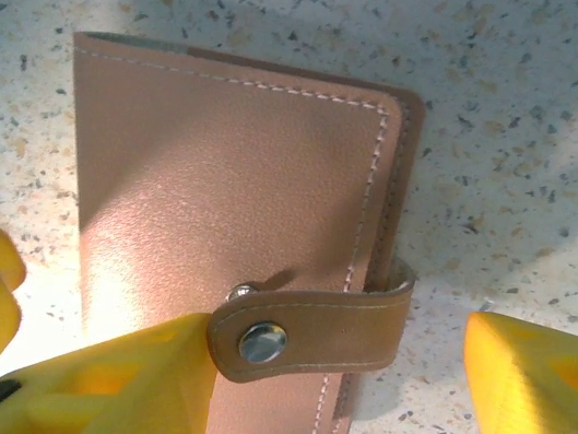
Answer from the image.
Query: Robot, how far are your fingertips from the card holder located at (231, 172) in centimetres?
Result: 4.2 cm
